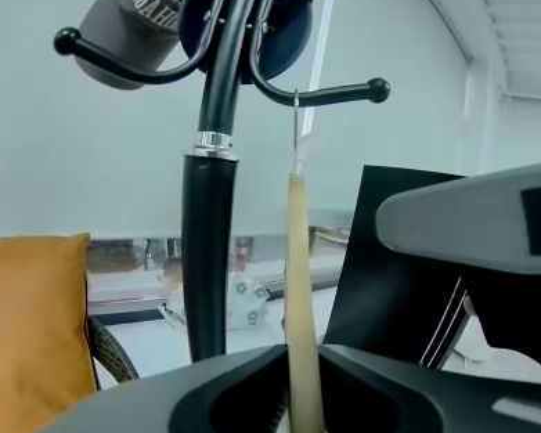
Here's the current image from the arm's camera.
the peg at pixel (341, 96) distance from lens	16 cm
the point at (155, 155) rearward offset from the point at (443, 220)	49 cm
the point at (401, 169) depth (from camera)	51 cm
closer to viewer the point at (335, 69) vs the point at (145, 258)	the point at (335, 69)
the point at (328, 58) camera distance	72 cm
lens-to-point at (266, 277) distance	109 cm
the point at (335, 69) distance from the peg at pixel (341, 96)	80 cm
